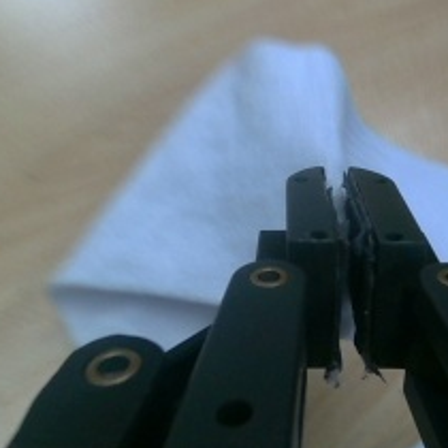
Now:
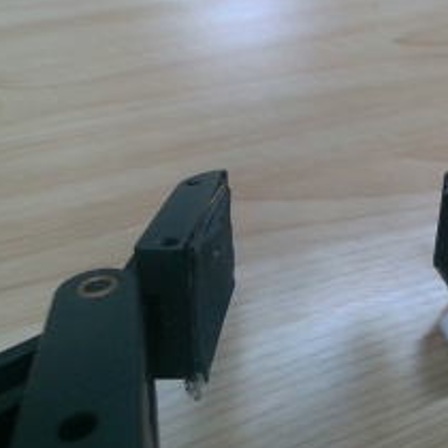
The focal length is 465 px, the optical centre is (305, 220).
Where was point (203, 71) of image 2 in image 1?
out of view
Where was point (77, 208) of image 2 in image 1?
out of view
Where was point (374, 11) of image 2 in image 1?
out of view
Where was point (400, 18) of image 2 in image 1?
out of view
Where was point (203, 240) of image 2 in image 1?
on the gripper
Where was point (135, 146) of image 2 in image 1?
out of view
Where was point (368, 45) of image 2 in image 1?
out of view
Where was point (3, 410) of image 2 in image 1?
on the gripper
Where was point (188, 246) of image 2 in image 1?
on the gripper
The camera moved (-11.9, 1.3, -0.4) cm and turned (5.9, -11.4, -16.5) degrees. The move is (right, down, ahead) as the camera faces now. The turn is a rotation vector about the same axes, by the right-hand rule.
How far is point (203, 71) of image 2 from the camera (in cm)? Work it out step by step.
Match in image 1: out of view, so can't triangulate
Estimated depth ≈ 17.4 cm
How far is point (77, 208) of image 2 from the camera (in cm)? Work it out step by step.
Match in image 1: out of view, so can't triangulate
Estimated depth ≈ 14.2 cm
